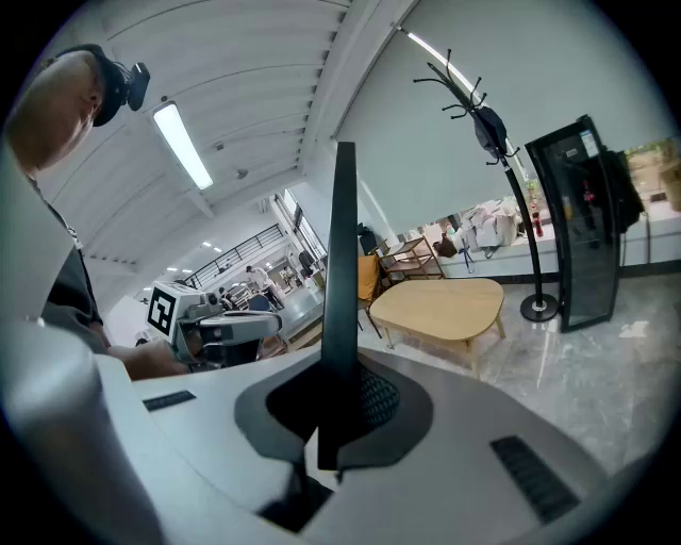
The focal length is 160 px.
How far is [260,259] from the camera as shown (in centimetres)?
417.7

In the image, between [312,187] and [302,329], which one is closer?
[302,329]

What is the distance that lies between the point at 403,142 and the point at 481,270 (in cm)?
152.6

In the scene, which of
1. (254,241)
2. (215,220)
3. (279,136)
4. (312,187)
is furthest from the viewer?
(254,241)

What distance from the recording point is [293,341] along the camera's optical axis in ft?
8.402

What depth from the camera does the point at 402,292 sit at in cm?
129.5

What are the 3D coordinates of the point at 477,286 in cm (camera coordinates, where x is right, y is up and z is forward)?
(78.6, -9.6, 76.6)

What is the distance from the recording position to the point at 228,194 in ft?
7.830

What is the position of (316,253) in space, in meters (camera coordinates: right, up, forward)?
(-0.710, 0.476, 4.589)

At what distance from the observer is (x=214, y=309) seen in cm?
20.1

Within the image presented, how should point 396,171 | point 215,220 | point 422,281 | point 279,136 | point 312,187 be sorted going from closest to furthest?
point 422,281, point 396,171, point 279,136, point 215,220, point 312,187

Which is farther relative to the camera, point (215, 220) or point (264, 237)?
point (264, 237)

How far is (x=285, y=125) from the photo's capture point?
5.717 ft

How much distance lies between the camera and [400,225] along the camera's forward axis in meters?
2.134

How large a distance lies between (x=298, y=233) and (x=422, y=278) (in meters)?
3.612

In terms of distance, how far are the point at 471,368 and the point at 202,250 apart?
5.489 m

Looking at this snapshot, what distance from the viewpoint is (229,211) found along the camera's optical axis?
2.487 meters

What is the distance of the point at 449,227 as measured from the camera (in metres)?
1.497

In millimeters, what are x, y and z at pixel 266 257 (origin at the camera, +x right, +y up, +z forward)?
(-2087, 372, 4257)

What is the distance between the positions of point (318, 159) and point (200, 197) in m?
1.982

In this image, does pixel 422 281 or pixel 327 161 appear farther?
pixel 327 161

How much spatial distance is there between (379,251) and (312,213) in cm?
252.1

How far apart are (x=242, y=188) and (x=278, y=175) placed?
2.532 feet
